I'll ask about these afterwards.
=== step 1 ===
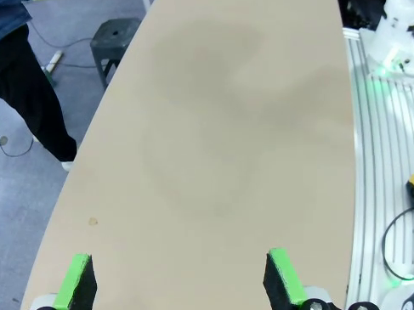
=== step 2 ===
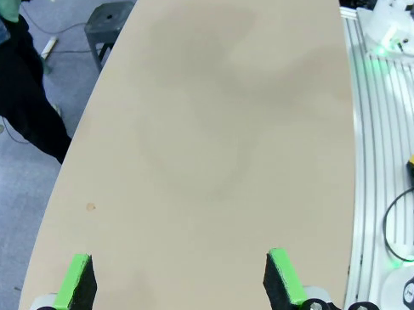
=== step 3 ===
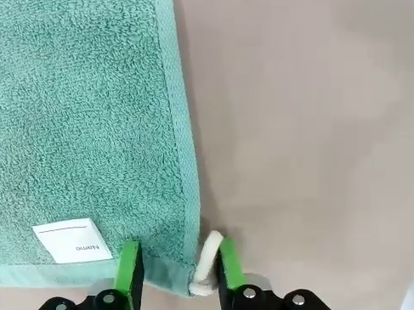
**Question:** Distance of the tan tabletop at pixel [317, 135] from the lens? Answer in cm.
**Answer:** 14.2 centimetres

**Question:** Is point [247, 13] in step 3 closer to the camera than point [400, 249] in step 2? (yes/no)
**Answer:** yes

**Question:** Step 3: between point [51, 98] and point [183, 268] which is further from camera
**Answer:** point [183, 268]

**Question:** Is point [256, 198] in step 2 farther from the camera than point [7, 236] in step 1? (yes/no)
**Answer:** no

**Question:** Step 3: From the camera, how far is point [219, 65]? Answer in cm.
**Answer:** 12.9 centimetres

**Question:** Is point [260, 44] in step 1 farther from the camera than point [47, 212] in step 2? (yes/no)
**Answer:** yes

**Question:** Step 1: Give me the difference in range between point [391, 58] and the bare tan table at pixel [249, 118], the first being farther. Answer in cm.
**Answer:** 18.4 centimetres

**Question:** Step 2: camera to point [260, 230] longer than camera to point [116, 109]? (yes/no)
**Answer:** no

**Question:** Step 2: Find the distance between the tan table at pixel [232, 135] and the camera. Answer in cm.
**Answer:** 61.2 centimetres

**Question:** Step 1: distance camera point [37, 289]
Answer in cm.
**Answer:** 50.5 centimetres

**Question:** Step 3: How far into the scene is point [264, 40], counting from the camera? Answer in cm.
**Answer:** 12.8 centimetres

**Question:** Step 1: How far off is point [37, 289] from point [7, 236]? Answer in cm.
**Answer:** 130.4 centimetres

